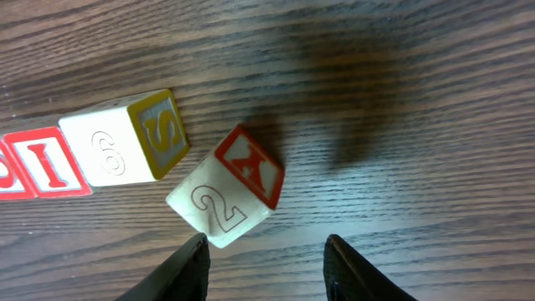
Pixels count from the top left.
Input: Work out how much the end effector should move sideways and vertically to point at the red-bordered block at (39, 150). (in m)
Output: 0.087 m left, 0.028 m up
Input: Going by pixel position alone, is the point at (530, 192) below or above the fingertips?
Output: above
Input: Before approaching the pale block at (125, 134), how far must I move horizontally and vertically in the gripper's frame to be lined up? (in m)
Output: 0.048 m left, 0.037 m up
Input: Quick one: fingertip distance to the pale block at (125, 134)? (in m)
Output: 0.062 m
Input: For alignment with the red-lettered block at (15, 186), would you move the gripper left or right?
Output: left
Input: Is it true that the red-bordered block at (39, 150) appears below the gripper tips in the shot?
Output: no
